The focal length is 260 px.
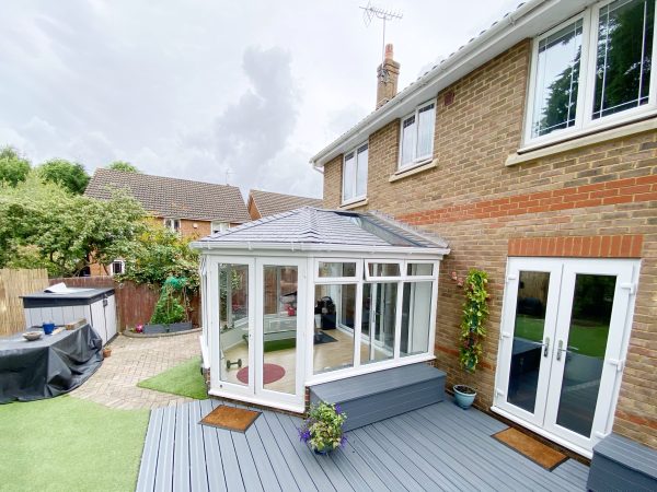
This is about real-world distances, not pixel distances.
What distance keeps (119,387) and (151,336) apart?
3919 millimetres

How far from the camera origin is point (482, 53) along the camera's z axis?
14.1 ft

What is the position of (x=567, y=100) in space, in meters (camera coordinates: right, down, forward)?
(3.39, -2.07, 3.67)

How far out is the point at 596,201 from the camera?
3.30 metres

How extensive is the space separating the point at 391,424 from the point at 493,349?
2158 mm

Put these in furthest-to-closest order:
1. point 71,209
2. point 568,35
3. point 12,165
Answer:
point 12,165, point 71,209, point 568,35

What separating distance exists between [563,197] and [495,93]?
212 cm

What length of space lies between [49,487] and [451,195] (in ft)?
23.7

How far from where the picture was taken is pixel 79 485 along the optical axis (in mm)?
3012

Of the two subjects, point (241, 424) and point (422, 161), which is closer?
point (241, 424)

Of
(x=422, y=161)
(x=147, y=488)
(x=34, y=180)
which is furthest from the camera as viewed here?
(x=34, y=180)

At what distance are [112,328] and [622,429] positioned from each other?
12258 millimetres

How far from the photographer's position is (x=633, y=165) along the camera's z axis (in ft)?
9.87

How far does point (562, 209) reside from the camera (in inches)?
142

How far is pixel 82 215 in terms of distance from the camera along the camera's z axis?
35.8ft

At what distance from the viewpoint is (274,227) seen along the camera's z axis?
5035 mm

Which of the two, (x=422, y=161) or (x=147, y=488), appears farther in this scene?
(x=422, y=161)

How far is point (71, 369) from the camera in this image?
570cm

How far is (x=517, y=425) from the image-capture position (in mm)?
4172

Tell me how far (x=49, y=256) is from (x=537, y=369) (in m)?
17.0

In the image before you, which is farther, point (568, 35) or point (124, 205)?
point (124, 205)

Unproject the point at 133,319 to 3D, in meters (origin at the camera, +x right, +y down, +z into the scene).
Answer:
(-7.29, 2.76, 9.66)

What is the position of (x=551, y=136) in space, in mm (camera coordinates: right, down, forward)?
(3272, -1616, 3803)
